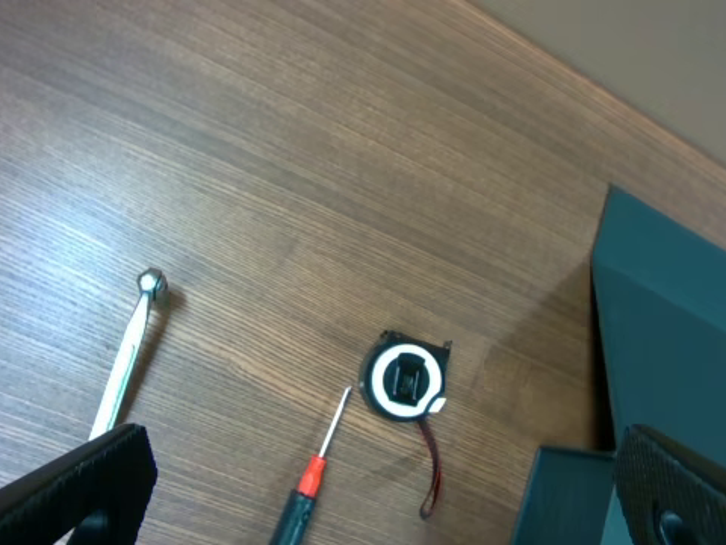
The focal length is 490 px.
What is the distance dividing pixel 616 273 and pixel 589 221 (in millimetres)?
50

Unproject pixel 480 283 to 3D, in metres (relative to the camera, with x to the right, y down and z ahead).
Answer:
(0.092, 0.009, 0.379)

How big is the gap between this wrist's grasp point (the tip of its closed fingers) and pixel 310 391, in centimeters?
24.2

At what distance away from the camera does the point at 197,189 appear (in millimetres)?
345

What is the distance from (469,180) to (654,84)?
21.0cm

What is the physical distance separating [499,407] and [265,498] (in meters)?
0.174

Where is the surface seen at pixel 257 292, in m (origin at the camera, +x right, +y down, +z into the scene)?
(-0.071, 0.014, 0.338)

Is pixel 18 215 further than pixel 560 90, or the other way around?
pixel 560 90

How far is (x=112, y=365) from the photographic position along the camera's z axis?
30.7 centimetres

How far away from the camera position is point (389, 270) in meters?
0.364

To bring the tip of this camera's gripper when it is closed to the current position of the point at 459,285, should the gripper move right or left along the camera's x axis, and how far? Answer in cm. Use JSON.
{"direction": "right", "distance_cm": 7.0}

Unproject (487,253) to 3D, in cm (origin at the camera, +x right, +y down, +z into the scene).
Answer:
(10.0, -1.5, 38.7)

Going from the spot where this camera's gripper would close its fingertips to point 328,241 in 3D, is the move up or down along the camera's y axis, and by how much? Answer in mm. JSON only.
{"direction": "up", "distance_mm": 56}

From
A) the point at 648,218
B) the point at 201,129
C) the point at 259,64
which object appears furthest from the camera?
the point at 648,218

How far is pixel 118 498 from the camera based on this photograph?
0.086 metres

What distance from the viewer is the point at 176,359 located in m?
0.316

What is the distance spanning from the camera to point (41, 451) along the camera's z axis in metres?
0.287

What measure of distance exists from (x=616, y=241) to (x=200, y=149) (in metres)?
0.350

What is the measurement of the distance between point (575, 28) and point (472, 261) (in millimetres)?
236

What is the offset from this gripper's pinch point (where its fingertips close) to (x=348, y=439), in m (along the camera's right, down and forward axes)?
(-0.013, 0.078, 0.233)

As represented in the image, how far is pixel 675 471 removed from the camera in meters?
0.074

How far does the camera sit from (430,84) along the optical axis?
0.413 m

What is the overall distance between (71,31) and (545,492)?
460 mm

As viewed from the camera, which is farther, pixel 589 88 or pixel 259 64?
pixel 589 88

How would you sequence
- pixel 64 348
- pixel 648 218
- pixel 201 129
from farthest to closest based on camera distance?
pixel 648 218
pixel 201 129
pixel 64 348

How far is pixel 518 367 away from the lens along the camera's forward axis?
0.369 meters

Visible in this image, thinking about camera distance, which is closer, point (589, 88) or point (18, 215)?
point (18, 215)
